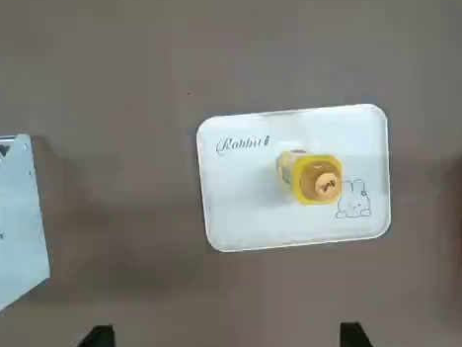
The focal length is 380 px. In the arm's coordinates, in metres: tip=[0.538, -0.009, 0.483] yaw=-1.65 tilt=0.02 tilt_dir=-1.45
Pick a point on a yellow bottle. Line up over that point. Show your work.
Yellow bottle: at (311, 176)
Spot straight below the gripper: (242, 193)
Error right in the image: about 0.080 m
Error up in the image: about 0.040 m
Image right, in the arm's axes = (cos(yaw), sin(yaw)) = (cos(-1.65), sin(-1.65)) = (-0.079, -0.997)
Image up, in the arm's axes = (-sin(yaw), cos(yaw)) = (0.997, -0.079)
Move = error right * image right + error up * image up = 0.080 * (-0.079, -0.997) + 0.040 * (0.997, -0.079) = (0.034, -0.083) m
Target = tip + move = (0.538, -0.009) + (0.034, -0.083) = (0.572, -0.092) m
Distance to move = sqrt(0.034^2 + (-0.083)^2) = 0.090 m
Lined up to begin with (within 0.02 m)? 0.090 >= 0.02, so no
